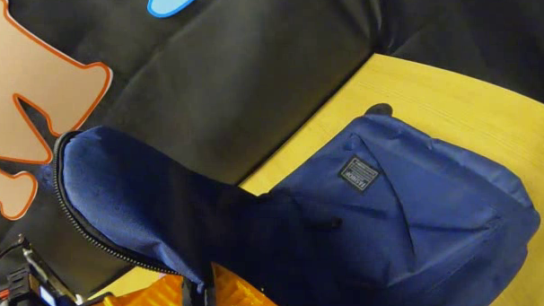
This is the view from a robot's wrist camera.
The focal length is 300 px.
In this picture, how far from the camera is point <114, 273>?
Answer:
About 55 cm.
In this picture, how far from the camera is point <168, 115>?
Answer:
About 43 cm.
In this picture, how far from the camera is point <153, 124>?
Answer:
About 43 cm.
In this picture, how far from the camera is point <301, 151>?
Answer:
About 52 cm.
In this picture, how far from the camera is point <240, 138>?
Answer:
About 51 cm.
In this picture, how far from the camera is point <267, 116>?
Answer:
About 51 cm.
